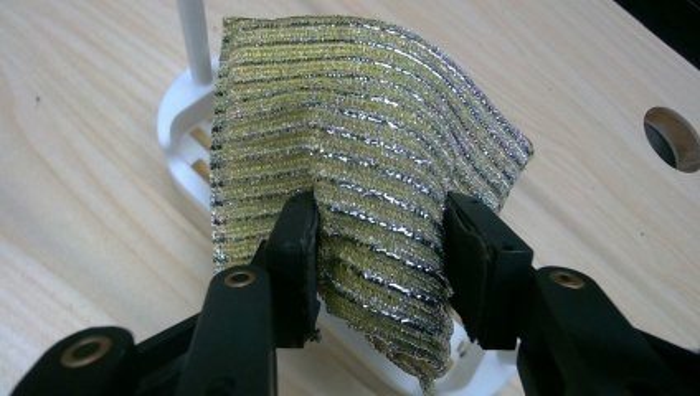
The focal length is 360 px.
pixel of the white upright post = column 193, row 42
can see the glittery yellow-and-silver scouring cloth = yes
point column 646, row 150 depth from viewpoint = 23.1 cm
